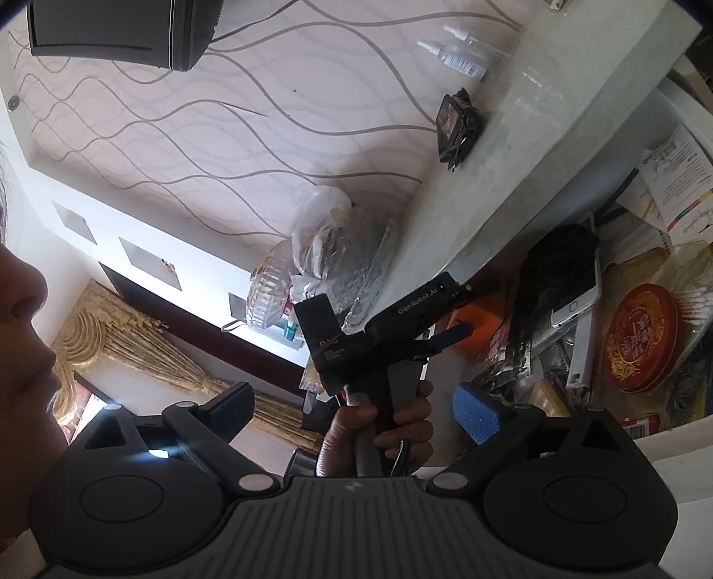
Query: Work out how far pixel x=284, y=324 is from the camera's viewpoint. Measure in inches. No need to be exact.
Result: Around 34 inches.
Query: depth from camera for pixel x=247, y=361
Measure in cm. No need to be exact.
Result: About 219 centimeters from the camera.
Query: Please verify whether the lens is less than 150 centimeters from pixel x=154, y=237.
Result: yes
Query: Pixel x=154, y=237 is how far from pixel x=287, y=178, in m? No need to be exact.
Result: My estimate is 0.61 meters.
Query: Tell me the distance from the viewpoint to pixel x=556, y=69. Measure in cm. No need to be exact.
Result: That's 19 centimeters.
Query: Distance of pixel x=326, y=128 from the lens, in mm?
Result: I'd say 611 millimeters.
